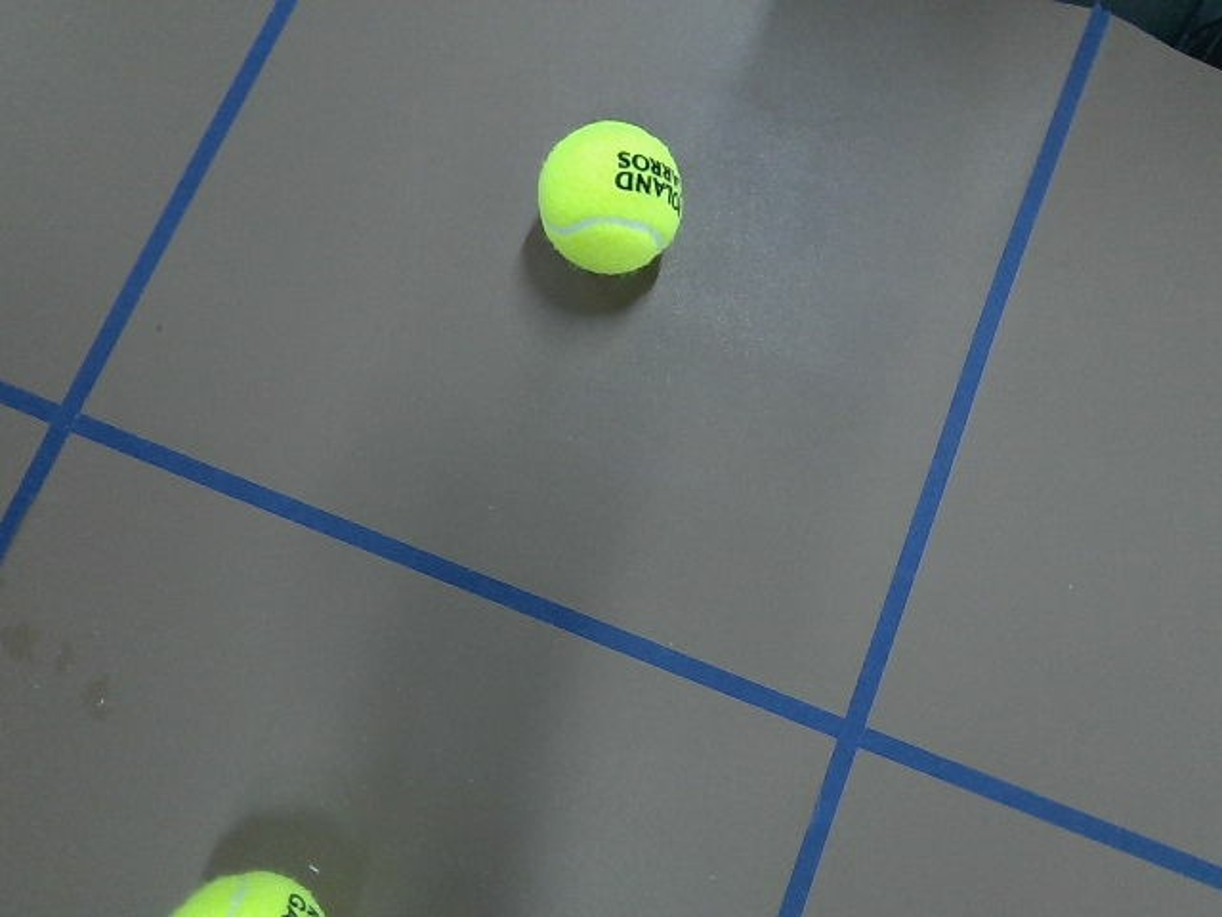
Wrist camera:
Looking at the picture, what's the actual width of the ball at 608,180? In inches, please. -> 2.6 in.
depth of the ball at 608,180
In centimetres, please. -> 38.3 cm.
